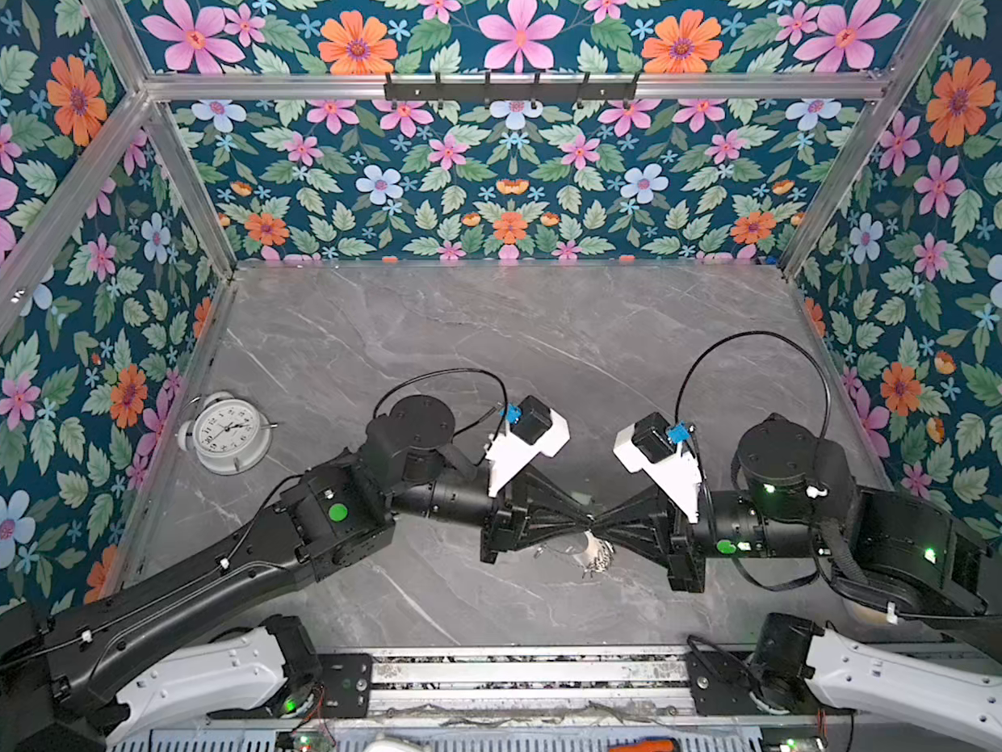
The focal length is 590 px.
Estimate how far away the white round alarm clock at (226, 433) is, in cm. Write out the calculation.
True size ≈ 12.1 cm
Edge pixels: (208, 469), (244, 397)
Size in pixels = sqrt((244 - 208)^2 + (469 - 397)^2) = 80 px
Depth = focal length * true size / size in pixels = 590 * 12.1 / 80 = 89.2 cm
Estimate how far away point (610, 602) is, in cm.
82.5
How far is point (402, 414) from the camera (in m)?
0.503
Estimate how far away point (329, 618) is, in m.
0.815
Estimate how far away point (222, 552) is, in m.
0.466
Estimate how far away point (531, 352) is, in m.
1.105
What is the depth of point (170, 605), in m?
0.437
